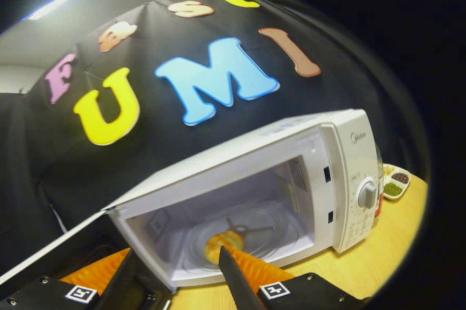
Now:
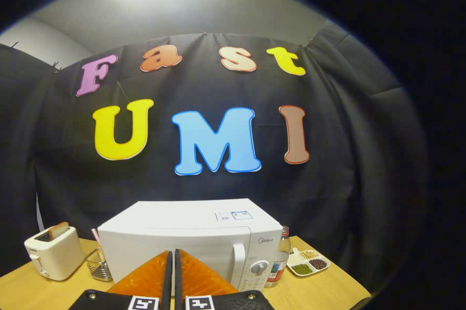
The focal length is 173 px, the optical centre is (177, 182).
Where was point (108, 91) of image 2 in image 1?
[80, 83]
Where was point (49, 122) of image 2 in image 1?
[38, 139]
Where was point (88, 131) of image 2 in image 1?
[76, 128]
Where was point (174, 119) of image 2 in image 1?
[158, 73]
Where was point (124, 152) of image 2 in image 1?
[121, 128]
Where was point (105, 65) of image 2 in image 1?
[66, 65]
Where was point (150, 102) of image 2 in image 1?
[124, 70]
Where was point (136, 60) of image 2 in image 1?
[94, 47]
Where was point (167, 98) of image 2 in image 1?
[139, 60]
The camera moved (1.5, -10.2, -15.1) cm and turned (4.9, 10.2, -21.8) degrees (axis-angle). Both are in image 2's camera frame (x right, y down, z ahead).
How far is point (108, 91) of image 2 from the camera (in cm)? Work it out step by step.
Same point in image 1: (80, 83)
Lens distortion: too large to triangulate
Estimated depth ≈ 70.4 cm
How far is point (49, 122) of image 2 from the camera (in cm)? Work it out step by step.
Same point in image 1: (38, 139)
Lens distortion: too large to triangulate
Estimated depth ≈ 75.2 cm
